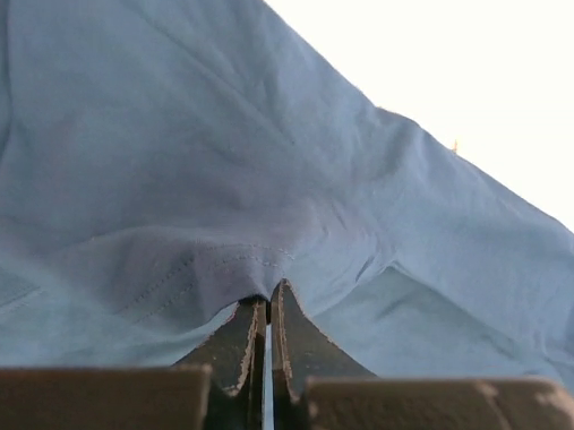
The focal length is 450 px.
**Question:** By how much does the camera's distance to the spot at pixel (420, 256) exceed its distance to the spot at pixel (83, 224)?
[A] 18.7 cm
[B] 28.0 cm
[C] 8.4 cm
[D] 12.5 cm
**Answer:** C

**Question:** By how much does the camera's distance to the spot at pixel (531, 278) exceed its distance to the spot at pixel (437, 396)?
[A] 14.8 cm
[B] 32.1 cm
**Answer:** B

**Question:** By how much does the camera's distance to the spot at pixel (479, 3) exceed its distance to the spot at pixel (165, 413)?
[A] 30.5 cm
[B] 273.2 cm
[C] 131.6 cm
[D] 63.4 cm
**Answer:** A

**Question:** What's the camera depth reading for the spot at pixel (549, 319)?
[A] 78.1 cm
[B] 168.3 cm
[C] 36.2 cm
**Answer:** C

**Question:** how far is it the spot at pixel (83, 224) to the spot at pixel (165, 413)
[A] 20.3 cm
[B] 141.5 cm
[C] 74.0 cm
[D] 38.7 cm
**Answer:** A

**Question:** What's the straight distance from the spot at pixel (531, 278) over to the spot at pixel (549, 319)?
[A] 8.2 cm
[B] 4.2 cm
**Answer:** B

